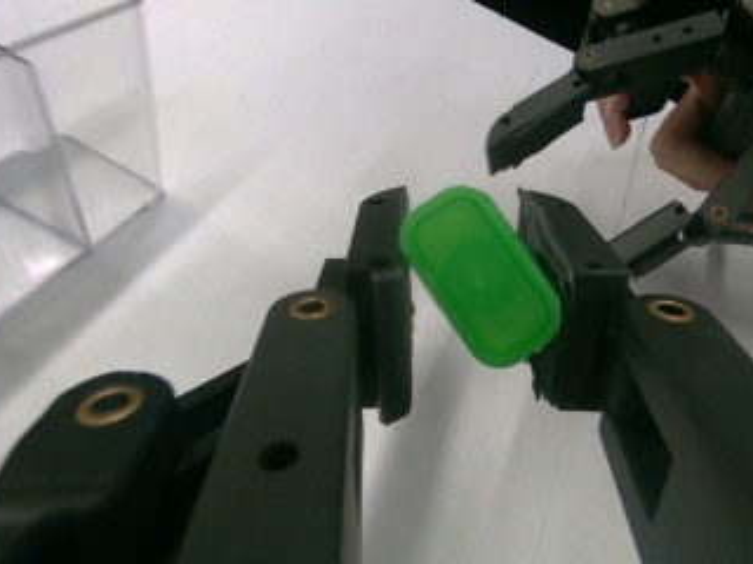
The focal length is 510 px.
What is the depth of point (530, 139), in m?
0.181
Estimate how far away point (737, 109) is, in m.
0.199
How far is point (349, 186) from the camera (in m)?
0.257
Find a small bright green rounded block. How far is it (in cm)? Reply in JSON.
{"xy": [471, 262], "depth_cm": 8.6}
